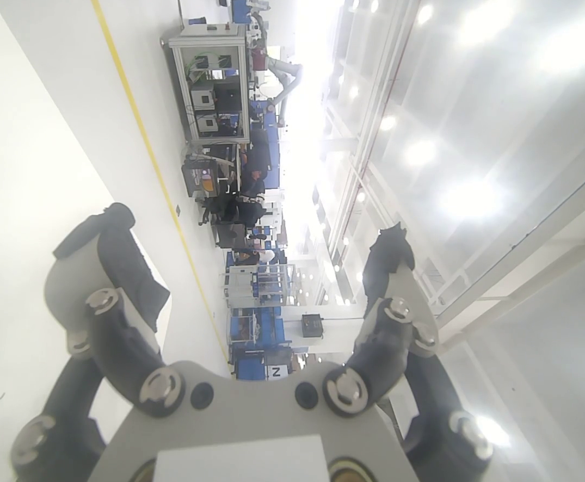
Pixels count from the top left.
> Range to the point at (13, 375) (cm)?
29.5 cm from the camera.
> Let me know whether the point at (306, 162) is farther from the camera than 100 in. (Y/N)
Y
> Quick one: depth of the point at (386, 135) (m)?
5.420 m, roughly.
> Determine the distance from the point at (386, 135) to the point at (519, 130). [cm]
roughly 243.7 cm
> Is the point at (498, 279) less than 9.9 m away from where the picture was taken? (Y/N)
Y
